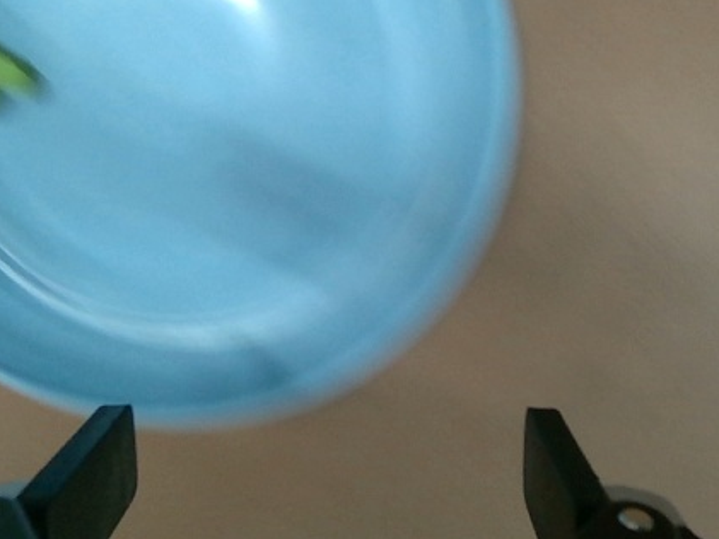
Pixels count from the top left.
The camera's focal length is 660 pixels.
- Project the fingertip-to-blue plate located at (234, 183) vector onto the approach axis: how long is it?
- 5.1 cm
- For the next grasp on the blue plate located at (234, 183), shift left or shift right?
- Left
